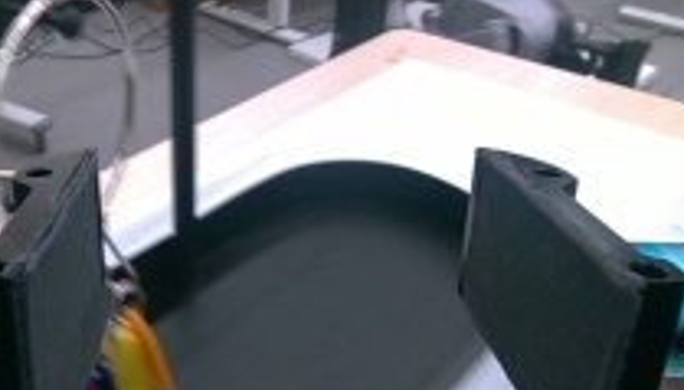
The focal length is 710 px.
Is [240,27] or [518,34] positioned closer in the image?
[518,34]

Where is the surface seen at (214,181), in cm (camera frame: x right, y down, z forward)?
(-8.6, -0.9, 47.0)

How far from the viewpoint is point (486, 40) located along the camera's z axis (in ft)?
6.401

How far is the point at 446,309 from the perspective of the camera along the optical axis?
38.4cm

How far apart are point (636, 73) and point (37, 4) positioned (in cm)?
194.9

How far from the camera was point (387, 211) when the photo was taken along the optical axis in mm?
448

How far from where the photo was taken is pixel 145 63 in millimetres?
2127

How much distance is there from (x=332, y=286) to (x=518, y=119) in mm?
258

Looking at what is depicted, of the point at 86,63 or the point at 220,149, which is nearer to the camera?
the point at 220,149

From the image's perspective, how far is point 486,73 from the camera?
688 millimetres

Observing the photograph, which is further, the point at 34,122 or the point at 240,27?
the point at 240,27

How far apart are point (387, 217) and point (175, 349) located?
0.535 ft

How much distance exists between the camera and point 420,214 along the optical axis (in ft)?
1.450

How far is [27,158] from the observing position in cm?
163.2

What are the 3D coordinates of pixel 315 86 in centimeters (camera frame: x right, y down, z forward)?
(-2.5, -9.6, 64.0)

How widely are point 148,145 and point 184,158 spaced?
1425mm

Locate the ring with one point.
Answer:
[63, 63]

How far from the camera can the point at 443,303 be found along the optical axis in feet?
1.276
